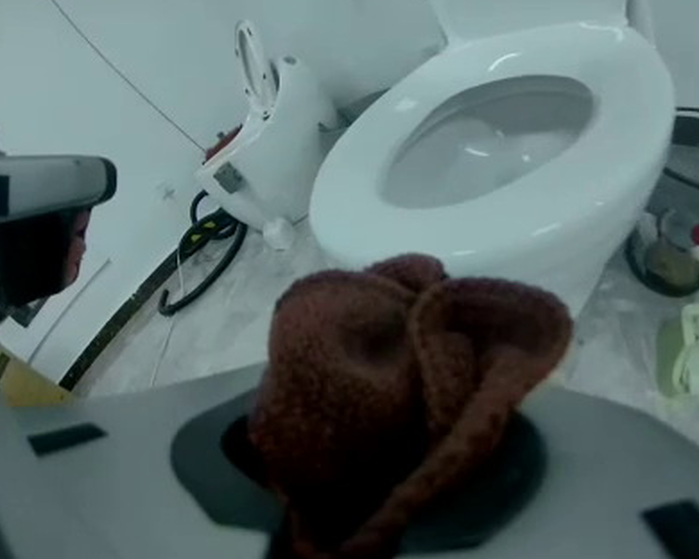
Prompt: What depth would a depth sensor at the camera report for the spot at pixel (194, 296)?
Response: approximately 1183 millimetres

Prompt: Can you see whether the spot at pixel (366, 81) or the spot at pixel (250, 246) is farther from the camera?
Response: the spot at pixel (250, 246)

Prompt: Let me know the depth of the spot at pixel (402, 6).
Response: approximately 610 millimetres

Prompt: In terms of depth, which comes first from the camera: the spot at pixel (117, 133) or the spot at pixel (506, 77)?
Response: the spot at pixel (506, 77)

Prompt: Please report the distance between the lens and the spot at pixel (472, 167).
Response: approximately 441 millimetres

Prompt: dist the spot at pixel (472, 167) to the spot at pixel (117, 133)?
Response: approximately 1752 millimetres

